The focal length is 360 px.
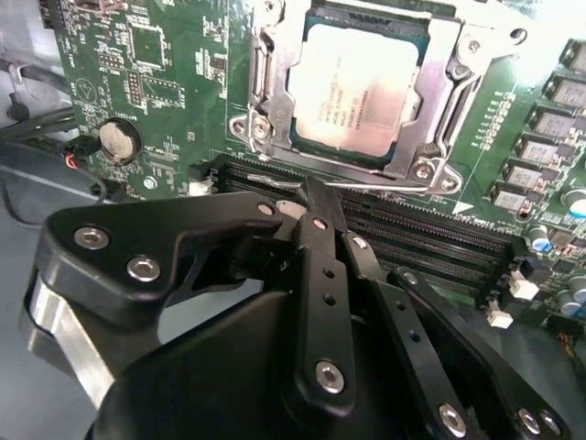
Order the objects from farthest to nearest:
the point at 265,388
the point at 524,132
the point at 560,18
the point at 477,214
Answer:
1. the point at 477,214
2. the point at 524,132
3. the point at 560,18
4. the point at 265,388

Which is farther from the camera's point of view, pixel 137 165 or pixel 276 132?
pixel 137 165

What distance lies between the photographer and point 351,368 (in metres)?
0.07

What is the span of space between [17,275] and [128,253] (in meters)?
0.13

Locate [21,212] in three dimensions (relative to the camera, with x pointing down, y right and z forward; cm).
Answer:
(-0.3, -15.1, 20.0)

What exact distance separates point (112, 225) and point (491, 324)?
0.524 feet

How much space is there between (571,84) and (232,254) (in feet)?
0.39

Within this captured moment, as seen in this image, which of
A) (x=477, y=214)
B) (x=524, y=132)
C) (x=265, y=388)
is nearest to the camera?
(x=265, y=388)

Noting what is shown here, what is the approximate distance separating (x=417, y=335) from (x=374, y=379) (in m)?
0.02

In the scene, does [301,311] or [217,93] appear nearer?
[301,311]

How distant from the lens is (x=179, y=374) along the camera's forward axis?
0.200 ft

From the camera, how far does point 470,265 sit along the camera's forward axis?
0.17 metres

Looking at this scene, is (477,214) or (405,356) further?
(477,214)

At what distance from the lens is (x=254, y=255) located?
0.372 feet

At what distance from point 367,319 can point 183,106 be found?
12.8 centimetres

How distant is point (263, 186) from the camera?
6.97 inches

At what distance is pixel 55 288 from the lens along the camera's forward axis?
0.07 m

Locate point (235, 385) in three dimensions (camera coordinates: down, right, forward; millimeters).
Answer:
(30, -10, 64)

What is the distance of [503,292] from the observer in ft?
0.51

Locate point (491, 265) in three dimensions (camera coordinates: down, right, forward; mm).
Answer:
(21, 89, 160)

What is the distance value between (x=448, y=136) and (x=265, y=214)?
0.251ft

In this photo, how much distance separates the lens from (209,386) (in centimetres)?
6.1

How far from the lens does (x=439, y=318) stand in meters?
0.11
